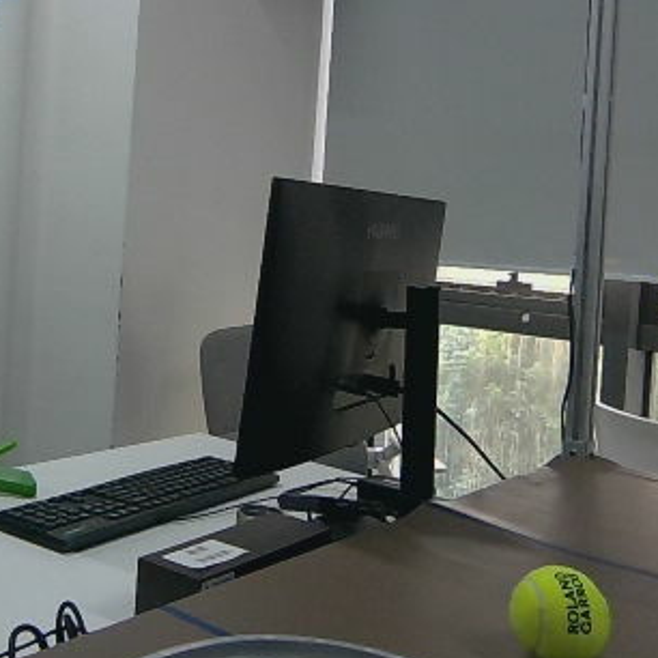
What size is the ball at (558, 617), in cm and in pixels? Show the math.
Actual size ≈ 6.5 cm
Endpoints: (528, 648), (593, 583)
Apparent size = sqrt((593 - 528)^2 + (648 - 583)^2) = 92 px
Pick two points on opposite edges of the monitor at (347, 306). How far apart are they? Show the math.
Actual size ≈ 31.4 cm
Endpoints: (335, 450), (358, 190)
Apparent size = sqrt((358 - 335)^2 + (450 - 190)^2) = 261 px
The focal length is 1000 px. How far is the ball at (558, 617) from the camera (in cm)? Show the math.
Depth = focal length * actual size / apparent size = 1000 * 6.5 / 92 = 70.7 cm
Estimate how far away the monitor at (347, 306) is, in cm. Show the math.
Depth = focal length * actual size / apparent size = 1000 * 31.4 / 261 = 120.3 cm
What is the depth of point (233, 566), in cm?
96.8
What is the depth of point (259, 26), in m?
2.866
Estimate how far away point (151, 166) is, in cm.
254.2
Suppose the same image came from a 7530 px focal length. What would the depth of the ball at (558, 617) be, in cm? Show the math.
Depth = focal length * actual size / apparent size = 7530 * 6.5 / 92 = 532.0 cm
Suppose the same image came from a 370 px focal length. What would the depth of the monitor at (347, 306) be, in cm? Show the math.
Depth = focal length * actual size / apparent size = 370 * 31.4 / 261 = 44.5 cm
